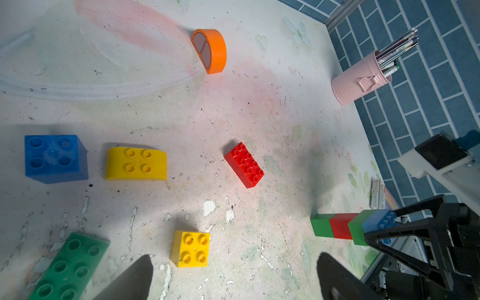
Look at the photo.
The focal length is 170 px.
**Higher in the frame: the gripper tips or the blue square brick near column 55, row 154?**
The blue square brick near column 55, row 154

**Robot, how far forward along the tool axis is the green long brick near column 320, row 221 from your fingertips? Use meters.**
0.171 meters

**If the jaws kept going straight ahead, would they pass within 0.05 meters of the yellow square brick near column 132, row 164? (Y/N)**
N

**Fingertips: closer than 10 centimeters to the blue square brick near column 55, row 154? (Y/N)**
N

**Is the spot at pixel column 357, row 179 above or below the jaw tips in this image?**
Above

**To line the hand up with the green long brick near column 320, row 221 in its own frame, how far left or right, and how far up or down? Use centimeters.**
Right by 16.1 centimeters / down by 14.9 centimeters

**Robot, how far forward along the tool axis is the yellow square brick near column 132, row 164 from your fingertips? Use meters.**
0.100 meters

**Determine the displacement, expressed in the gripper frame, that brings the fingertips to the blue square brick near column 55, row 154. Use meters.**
Left by 0.150 meters / up by 0.029 meters / forward by 0.066 meters

